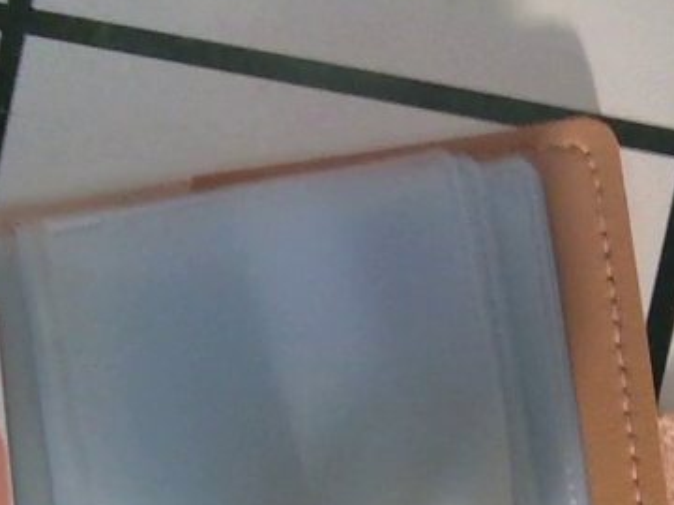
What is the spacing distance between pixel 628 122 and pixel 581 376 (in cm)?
3.6

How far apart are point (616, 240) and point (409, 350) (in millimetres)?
32

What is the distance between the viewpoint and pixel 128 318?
0.342ft

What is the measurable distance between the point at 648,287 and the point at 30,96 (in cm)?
9.3

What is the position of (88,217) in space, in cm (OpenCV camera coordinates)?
(-3.5, -0.5, 10.8)

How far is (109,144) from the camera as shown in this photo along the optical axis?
0.367 feet

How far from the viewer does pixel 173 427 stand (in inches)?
4.00

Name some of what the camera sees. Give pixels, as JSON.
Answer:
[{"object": "clear sleeve", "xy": [341, 348]}]

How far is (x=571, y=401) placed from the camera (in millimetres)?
96

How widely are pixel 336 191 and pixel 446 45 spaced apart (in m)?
0.026

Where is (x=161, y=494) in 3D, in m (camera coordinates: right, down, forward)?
(-0.024, 0.033, 0.101)

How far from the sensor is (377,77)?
10.6cm

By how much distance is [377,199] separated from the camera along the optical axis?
0.101 metres

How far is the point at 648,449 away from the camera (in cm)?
9.4

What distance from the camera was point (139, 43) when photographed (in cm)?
11.2
